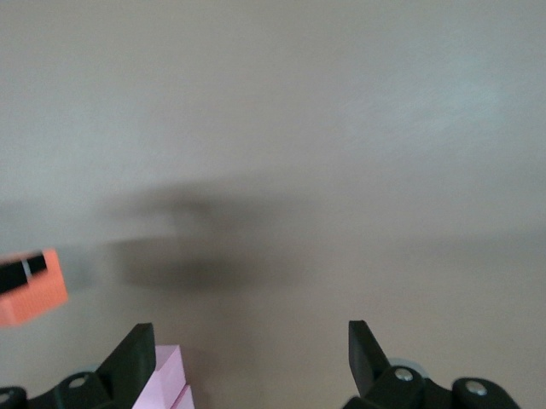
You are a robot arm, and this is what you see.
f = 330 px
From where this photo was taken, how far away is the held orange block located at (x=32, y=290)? ~37.1 cm.
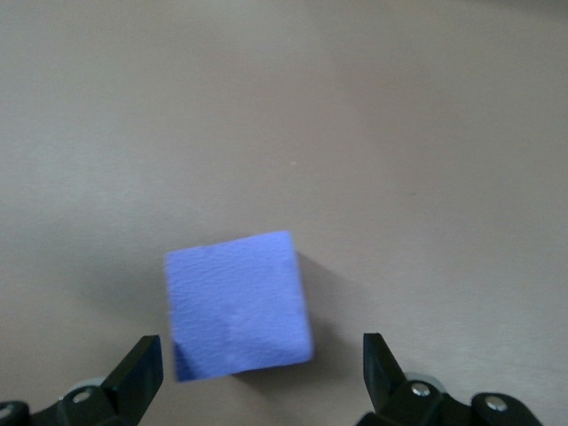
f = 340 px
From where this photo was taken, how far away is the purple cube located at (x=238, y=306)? ~14.9 cm.
